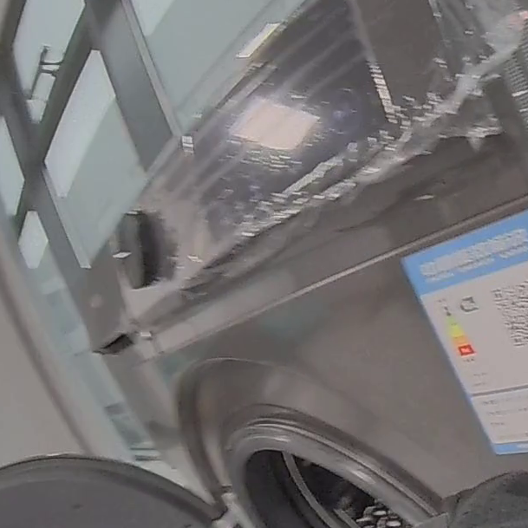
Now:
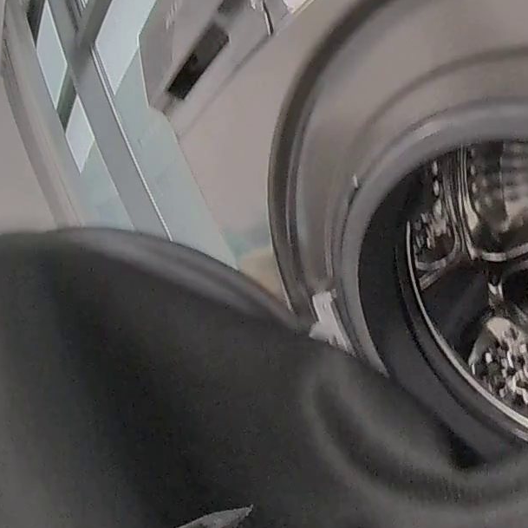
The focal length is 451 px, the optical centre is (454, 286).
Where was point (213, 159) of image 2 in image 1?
[142, 397]
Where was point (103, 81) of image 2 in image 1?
[54, 195]
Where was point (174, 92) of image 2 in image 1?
[108, 348]
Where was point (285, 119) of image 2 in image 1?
[181, 399]
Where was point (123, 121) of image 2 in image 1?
[75, 235]
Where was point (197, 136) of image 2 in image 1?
[128, 379]
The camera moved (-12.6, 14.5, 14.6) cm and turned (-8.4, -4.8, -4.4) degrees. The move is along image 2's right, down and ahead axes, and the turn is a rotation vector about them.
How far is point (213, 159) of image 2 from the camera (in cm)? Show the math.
In image 1: (142, 397)
Lens distortion: too large to triangulate
Depth by eye ≈ 35.9 cm
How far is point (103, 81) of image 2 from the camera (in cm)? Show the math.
In image 1: (54, 195)
Lens distortion: too large to triangulate
Depth by eye ≈ 201.9 cm
